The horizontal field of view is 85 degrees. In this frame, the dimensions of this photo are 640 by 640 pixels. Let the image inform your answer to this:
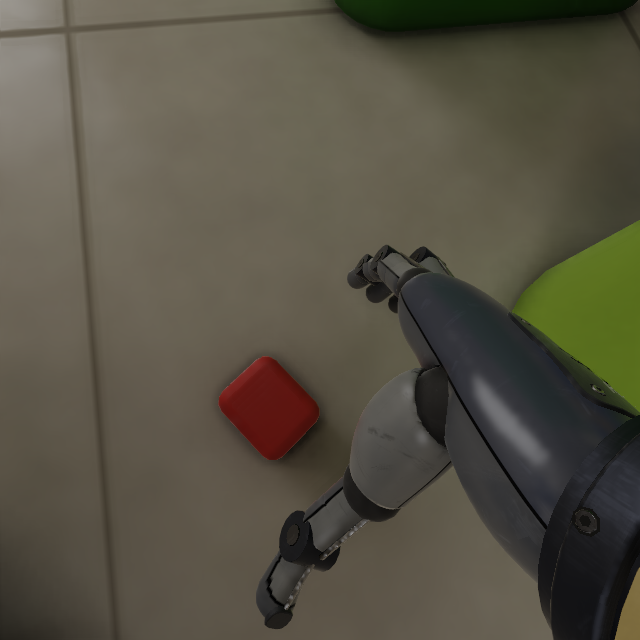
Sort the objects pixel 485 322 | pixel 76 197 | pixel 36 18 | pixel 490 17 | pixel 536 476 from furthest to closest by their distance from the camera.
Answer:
pixel 490 17
pixel 36 18
pixel 76 197
pixel 485 322
pixel 536 476

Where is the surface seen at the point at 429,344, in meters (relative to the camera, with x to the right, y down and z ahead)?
(0.033, 0.007, 0.104)

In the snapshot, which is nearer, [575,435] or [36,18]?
[575,435]

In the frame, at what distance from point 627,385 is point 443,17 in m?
0.390

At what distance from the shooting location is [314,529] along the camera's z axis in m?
0.125

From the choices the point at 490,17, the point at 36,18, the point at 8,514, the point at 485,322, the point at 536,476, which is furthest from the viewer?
the point at 490,17

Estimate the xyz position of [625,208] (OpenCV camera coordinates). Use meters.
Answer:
(0.293, -0.107, 0.333)

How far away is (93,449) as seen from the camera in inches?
9.39

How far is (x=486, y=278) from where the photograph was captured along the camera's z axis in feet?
0.984

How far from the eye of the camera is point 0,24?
321 mm

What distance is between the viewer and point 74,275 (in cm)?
26.8

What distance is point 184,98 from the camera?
319mm

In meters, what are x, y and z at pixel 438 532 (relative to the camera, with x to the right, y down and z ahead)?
(0.084, 0.150, 0.245)

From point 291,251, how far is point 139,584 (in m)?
0.253

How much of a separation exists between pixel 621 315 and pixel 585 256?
9.0cm

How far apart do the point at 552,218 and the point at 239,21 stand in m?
0.362

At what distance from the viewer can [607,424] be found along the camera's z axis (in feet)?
0.227

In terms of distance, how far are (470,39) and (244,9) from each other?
23.9 cm

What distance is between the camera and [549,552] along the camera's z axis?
6.0 centimetres

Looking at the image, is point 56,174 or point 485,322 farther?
point 56,174

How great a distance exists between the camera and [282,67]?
33.9 centimetres

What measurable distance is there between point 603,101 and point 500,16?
14.1cm
